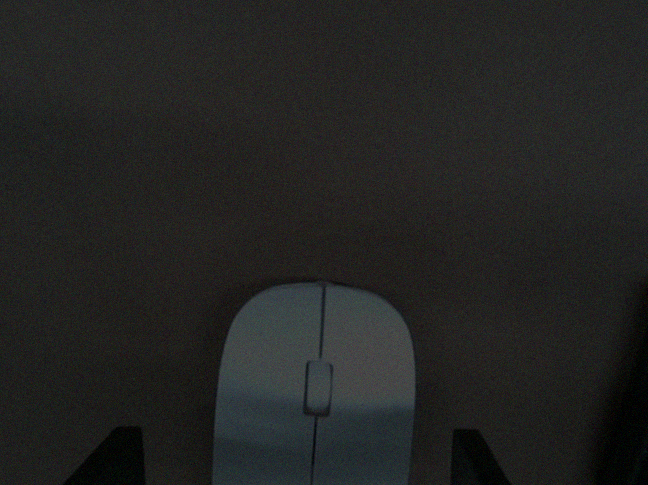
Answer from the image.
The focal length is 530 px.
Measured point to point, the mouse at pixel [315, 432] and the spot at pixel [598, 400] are 9.4 cm apart.
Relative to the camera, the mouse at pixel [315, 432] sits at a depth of 13.9 cm.
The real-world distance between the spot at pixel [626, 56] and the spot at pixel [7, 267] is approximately 18.7 cm.
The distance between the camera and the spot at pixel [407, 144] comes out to 14.9 cm.
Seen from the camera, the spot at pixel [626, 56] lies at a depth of 14.6 cm.
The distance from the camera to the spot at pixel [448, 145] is 15.0 cm.
